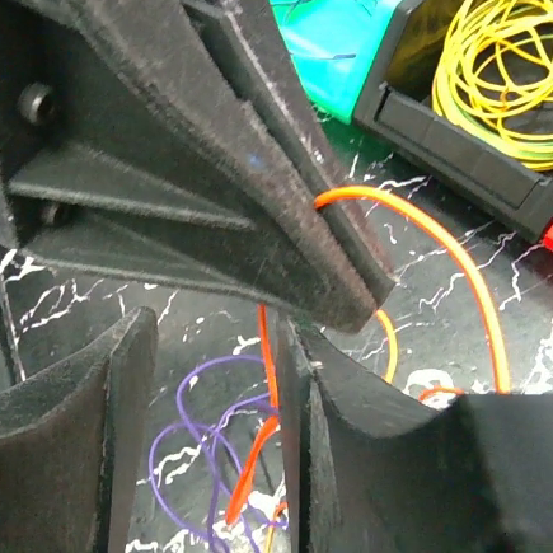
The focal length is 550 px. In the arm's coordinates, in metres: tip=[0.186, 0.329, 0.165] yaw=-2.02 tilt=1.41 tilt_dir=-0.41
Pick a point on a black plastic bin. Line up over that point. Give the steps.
Black plastic bin: pixel (519, 193)
Going straight down, the gripper lands at: (212, 318)
Error right in the picture ~ 0.117 m
Error up in the picture ~ 0.094 m
Picture right, in the arm's axes = (cos(yaw), sin(yaw)) = (cos(-2.02), sin(-2.02)) = (-0.434, -0.901)
Picture up, in the arm's axes = (-sin(yaw), cos(yaw)) = (0.901, -0.434)
Move = error right * picture right + error up * picture up = 0.117 * (-0.434, -0.901) + 0.094 * (0.901, -0.434) = (0.034, -0.146) m
New position = tip + move = (0.186, 0.329) + (0.034, -0.146) = (0.220, 0.183) m
Distance to move = sqrt(0.034**2 + (-0.146)**2) = 0.150 m
Lined up to begin with (within 0.02 m)? 0.150 >= 0.02, so no
